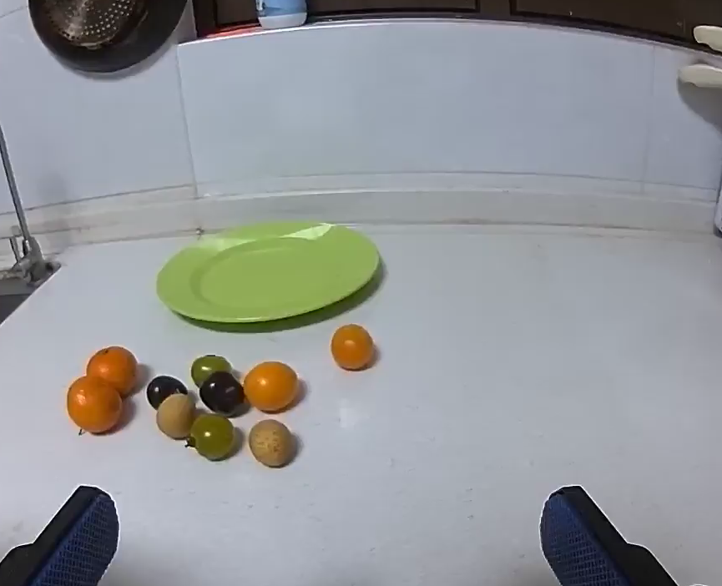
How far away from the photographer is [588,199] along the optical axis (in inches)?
23.92

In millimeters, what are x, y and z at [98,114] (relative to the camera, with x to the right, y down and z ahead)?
(-338, -241, 584)

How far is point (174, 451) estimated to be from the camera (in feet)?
0.99

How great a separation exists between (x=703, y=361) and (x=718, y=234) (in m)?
0.36

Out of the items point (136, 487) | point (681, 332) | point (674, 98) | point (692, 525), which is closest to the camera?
point (692, 525)

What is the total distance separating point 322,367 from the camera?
0.38 meters

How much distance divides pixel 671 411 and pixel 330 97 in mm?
484

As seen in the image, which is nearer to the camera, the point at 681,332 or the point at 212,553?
the point at 212,553

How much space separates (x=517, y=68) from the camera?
1.805ft

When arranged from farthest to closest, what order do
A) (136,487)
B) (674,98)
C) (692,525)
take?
(674,98), (136,487), (692,525)

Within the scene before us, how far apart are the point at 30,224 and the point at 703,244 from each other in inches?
37.38

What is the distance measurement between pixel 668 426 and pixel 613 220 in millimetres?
384

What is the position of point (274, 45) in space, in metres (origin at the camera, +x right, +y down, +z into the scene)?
(-0.097, -0.291, 0.547)

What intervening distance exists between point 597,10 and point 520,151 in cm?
24.0

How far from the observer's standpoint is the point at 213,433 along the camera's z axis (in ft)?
0.95

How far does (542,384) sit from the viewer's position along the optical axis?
0.35m

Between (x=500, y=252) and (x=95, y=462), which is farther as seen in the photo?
(x=500, y=252)

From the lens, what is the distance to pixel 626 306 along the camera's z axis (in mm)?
445

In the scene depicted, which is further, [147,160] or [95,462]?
[147,160]

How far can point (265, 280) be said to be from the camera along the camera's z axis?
1.647 feet

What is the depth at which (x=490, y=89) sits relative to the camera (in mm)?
565

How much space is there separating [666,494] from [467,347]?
19.1 centimetres

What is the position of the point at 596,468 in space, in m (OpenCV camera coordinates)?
(0.144, 0.103, 0.276)
